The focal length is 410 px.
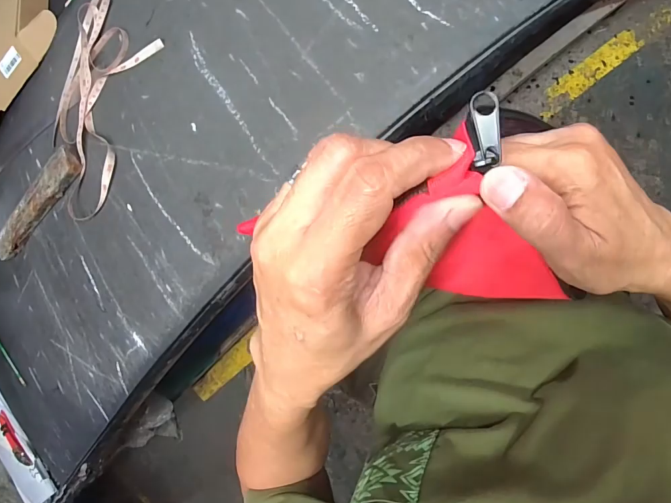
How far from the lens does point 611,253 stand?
15.3 cm

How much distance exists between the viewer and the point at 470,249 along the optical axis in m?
0.257

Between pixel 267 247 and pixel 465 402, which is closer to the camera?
pixel 267 247

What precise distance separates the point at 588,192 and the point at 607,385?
14.7cm

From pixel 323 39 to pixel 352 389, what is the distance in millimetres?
477

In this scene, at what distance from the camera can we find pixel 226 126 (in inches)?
15.56

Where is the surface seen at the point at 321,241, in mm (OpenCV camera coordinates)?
(-5, -3, 149)

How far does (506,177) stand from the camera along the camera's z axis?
152 mm

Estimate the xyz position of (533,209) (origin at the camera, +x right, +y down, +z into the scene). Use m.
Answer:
(0.076, -0.016, 0.145)

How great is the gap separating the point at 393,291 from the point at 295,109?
10.08 inches

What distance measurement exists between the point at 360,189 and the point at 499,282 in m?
0.165

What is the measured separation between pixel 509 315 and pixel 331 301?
0.228 meters

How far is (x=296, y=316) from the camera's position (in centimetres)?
16.5

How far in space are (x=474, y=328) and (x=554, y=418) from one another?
4.99 inches

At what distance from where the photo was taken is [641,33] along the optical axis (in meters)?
0.935

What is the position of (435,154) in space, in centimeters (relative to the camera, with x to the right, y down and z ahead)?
(3.6, -3.6, 14.7)

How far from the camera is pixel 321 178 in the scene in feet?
0.505

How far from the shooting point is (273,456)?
29.2 cm

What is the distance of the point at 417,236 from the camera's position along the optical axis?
0.544 feet
